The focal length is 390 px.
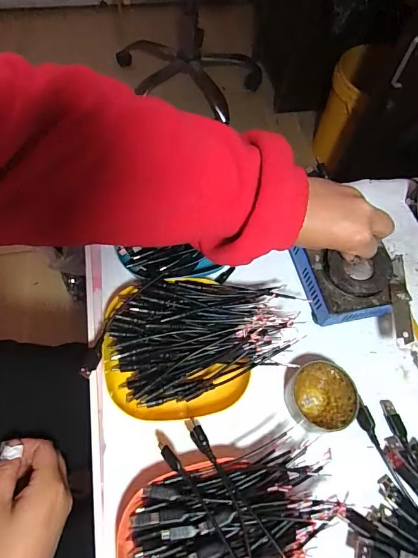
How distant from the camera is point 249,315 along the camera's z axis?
392 millimetres

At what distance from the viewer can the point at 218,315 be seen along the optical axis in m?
0.392

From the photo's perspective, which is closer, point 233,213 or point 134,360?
point 233,213

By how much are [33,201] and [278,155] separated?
200mm

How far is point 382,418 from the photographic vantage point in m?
0.399

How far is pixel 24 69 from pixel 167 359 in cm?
26.9

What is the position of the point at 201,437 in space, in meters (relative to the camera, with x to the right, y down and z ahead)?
(-0.007, 0.134, 0.339)

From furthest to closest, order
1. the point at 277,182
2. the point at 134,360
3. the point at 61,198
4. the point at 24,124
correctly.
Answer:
the point at 134,360 > the point at 277,182 > the point at 61,198 > the point at 24,124

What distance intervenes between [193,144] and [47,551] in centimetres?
34.5

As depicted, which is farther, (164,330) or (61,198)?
(164,330)

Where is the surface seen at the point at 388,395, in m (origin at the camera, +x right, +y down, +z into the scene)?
(0.183, 0.119, 0.412)

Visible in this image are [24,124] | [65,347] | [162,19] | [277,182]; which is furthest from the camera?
[162,19]

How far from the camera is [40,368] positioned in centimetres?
47.3

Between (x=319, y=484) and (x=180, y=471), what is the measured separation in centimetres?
13.2

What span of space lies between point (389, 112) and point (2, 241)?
30.79 inches

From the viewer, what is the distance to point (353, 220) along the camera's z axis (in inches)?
13.19

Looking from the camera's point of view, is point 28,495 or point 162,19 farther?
point 162,19

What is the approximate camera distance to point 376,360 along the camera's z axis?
16.93 inches

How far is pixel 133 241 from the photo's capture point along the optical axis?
347 millimetres

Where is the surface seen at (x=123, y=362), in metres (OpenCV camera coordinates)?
(-0.083, 0.080, 0.379)

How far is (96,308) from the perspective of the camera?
1.400ft

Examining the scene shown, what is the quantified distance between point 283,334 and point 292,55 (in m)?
1.351

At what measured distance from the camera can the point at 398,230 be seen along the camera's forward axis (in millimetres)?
519
